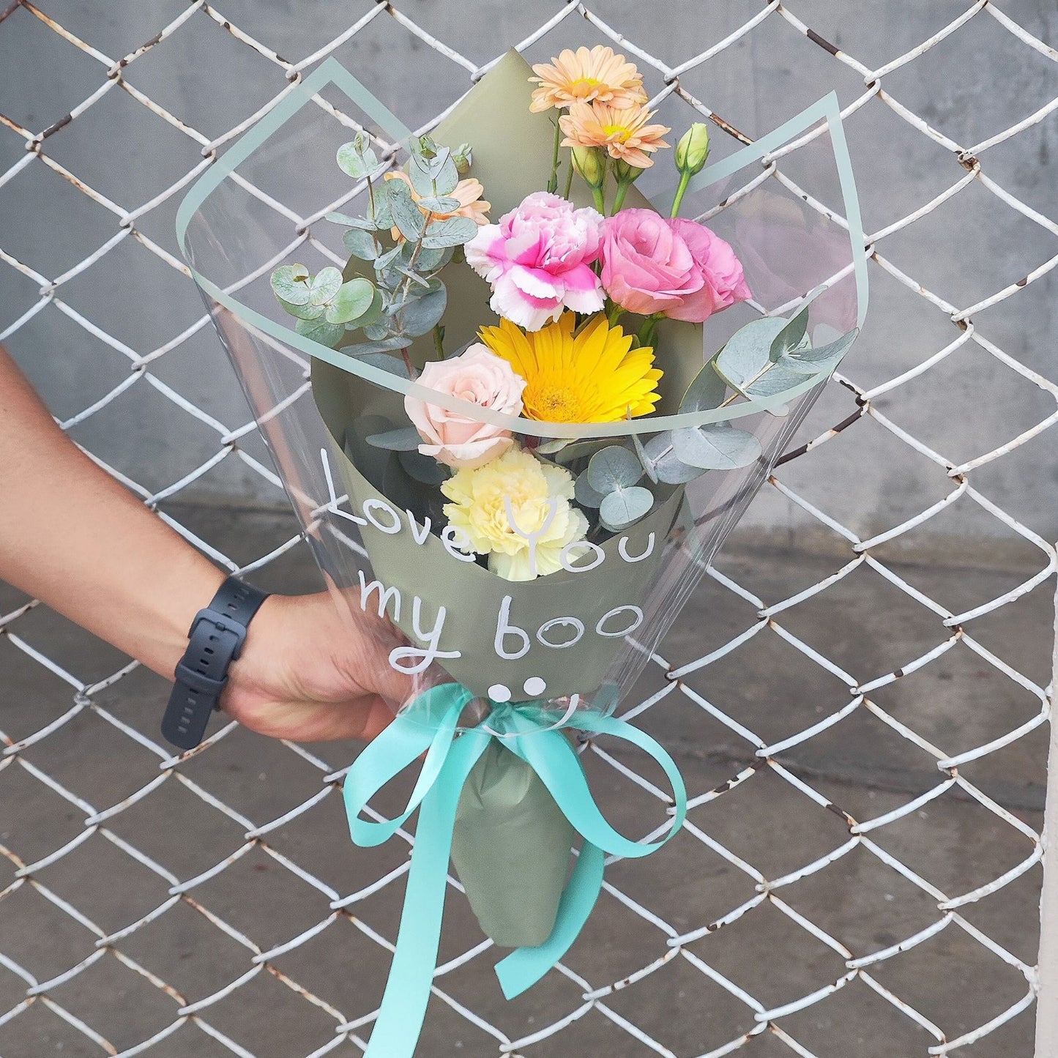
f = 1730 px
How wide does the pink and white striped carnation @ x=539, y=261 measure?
The breadth of the pink and white striped carnation @ x=539, y=261 is about 0.056 m.

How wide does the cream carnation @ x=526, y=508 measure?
The true width of the cream carnation @ x=526, y=508 is 0.056 m.

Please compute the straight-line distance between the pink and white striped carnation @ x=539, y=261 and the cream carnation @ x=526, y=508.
The vector from the pink and white striped carnation @ x=539, y=261 to the cream carnation @ x=526, y=508 has a length of 0.099 m.

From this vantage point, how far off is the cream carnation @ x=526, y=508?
The distance from the camera to the cream carnation @ x=526, y=508 is 0.696 m.

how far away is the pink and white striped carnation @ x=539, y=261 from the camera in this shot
The depth of the pink and white striped carnation @ x=539, y=261 is 0.681 m.

